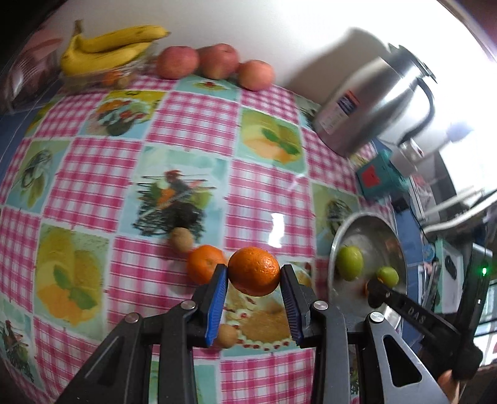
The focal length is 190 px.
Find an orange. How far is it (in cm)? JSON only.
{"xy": [252, 268], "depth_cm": 10.9}
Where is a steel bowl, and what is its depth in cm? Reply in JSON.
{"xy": [363, 230], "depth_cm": 28.9}
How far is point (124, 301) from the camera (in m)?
0.149
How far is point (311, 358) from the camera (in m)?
0.194
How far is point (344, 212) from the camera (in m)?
0.296
